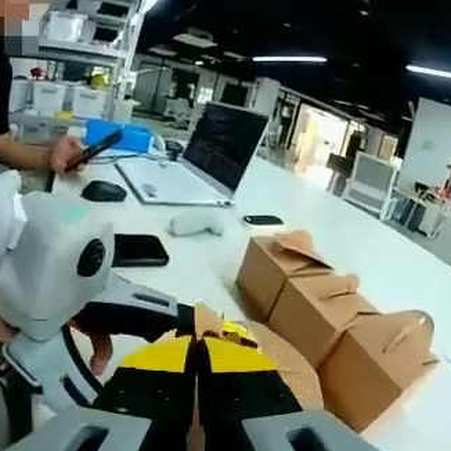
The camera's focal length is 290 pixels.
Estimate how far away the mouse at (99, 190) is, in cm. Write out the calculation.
Physical span ≈ 9.7 cm
Edge pixels: (82, 190), (125, 190)
Apparent span = 125 - 82 = 43 px
Depth = focal length * physical span / apparent span = 290 * 9.7 / 43 = 65.4 cm
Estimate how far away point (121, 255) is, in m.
0.424
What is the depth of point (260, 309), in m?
0.372
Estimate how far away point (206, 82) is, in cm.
563.1
